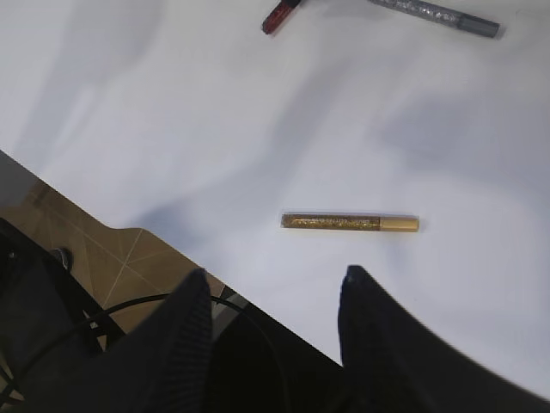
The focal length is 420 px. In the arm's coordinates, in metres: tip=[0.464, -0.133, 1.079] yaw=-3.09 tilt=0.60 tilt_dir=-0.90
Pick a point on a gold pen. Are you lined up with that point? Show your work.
Gold pen: at (350, 223)
Spot straight below the gripper: (380, 231)
Error right in the image ≈ -0.028 m
Error up in the image ≈ 0.007 m
Image right, in the arm's axes = (cos(yaw), sin(yaw)) = (cos(-3.09), sin(-3.09)) = (-0.999, -0.052)
Image up, in the arm's axes = (-sin(yaw), cos(yaw)) = (0.052, -0.999)
Move = error right × image right + error up × image up = -0.028 × (-0.999, -0.052) + 0.007 × (0.052, -0.999) = (0.028, -0.006) m
Goal = tip + move = (0.464, -0.133) + (0.028, -0.006) = (0.492, -0.139) m
Distance to move = √(0.028² + (-0.006)²) = 0.029 m
Lined up (within 0.02 m)? 0.029 ≥ 0.02, so no
